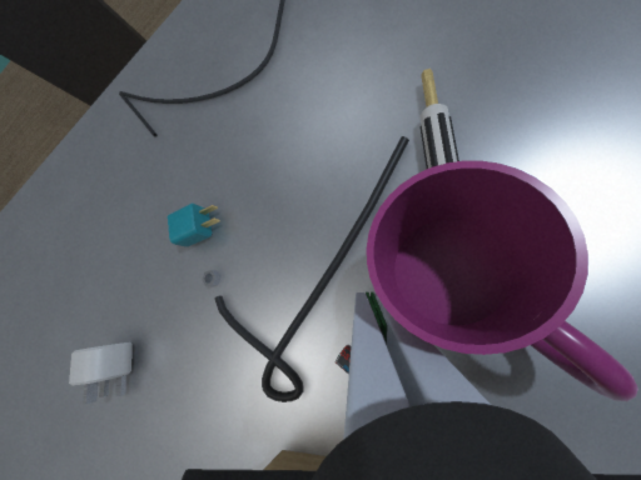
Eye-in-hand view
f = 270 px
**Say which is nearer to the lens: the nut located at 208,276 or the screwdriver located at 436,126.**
the screwdriver

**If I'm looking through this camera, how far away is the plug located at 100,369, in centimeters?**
21.9 cm

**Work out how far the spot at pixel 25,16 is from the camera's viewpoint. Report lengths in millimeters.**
1157 mm

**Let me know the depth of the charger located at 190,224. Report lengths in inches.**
8.9 in

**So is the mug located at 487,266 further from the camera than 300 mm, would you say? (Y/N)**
N

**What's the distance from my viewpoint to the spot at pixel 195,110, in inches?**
11.3 in

